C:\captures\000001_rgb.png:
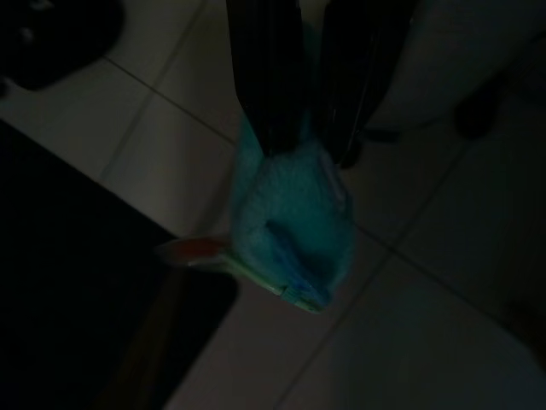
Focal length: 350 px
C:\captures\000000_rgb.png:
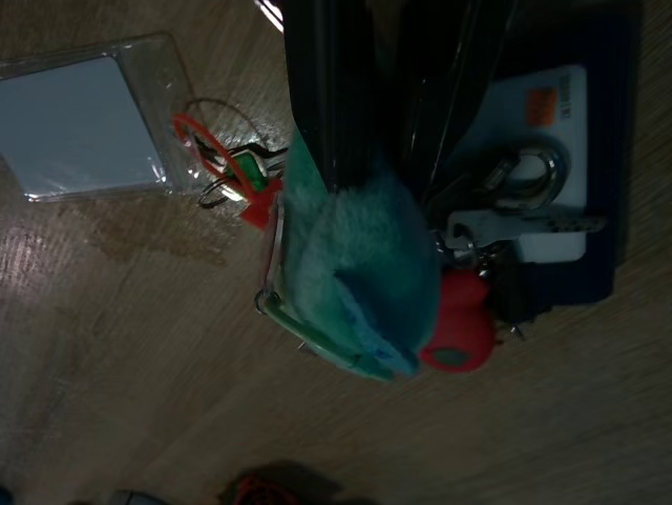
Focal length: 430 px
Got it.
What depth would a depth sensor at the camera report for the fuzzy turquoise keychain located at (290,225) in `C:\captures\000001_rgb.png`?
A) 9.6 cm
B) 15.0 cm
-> A) 9.6 cm
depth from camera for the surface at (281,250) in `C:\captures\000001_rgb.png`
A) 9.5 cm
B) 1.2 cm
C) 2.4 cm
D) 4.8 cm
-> A) 9.5 cm
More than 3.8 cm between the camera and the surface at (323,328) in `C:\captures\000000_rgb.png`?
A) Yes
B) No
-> A) Yes
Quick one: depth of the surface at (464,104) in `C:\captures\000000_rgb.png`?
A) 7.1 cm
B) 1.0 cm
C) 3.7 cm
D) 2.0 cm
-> A) 7.1 cm
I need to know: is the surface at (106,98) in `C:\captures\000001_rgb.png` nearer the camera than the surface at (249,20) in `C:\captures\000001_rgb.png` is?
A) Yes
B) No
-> B) No
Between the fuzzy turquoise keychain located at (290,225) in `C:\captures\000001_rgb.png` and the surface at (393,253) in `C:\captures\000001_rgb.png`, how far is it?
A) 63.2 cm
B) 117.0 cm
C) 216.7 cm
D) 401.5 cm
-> A) 63.2 cm
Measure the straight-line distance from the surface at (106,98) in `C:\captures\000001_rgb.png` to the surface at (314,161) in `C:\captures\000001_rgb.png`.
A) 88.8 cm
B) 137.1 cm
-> A) 88.8 cm
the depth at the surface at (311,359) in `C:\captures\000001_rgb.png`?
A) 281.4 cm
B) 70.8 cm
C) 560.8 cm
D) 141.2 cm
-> B) 70.8 cm
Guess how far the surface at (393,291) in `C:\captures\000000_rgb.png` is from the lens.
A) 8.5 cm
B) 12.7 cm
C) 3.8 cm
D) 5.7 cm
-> A) 8.5 cm
